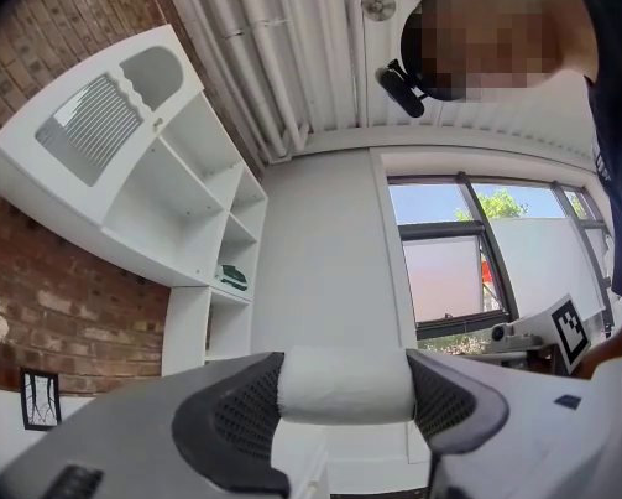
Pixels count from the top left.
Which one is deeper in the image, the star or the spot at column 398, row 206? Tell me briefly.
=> This image doesn't seem to have a star in it.
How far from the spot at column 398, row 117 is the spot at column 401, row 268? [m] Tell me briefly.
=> It comes to 1.53 m.
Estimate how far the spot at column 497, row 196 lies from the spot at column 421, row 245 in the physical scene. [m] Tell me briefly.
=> 1.20 m
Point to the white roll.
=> column 346, row 386
